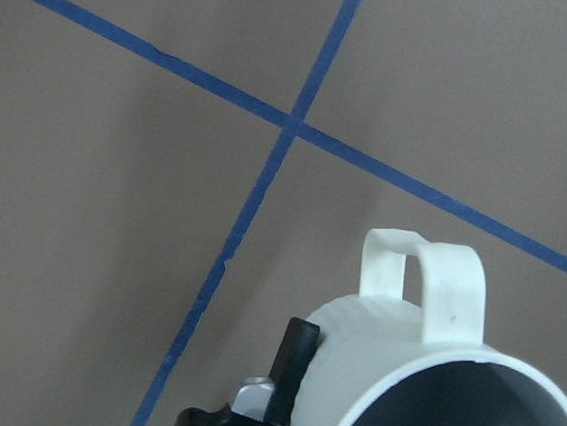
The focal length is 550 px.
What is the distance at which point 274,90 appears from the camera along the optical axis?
35.3 centimetres

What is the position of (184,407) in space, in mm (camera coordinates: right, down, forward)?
(-70, 137, 391)

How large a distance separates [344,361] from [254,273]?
0.653ft

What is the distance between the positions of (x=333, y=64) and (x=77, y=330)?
0.811 ft

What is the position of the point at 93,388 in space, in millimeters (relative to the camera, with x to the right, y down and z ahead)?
(-133, 122, 385)

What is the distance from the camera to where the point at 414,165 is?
0.367 metres

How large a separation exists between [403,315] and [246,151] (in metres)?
0.193

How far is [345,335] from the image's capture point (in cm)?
19.4

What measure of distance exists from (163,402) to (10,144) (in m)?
0.203

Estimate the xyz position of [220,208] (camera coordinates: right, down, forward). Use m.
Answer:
(-0.042, -0.003, 0.365)

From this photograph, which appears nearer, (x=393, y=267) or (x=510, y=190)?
(x=393, y=267)

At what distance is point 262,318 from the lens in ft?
1.251

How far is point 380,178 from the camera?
367 millimetres

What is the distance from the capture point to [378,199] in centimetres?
37.0

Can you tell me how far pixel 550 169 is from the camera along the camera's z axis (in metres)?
0.372

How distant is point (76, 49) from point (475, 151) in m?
0.265

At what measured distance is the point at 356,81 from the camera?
355 millimetres

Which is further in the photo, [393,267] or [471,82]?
[471,82]

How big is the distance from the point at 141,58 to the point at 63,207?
0.359ft

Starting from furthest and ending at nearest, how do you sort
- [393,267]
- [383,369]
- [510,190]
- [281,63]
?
[510,190]
[281,63]
[393,267]
[383,369]

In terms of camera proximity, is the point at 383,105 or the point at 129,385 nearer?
the point at 383,105

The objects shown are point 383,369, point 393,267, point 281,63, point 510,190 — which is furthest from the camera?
point 510,190

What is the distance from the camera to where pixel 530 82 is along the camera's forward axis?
360mm
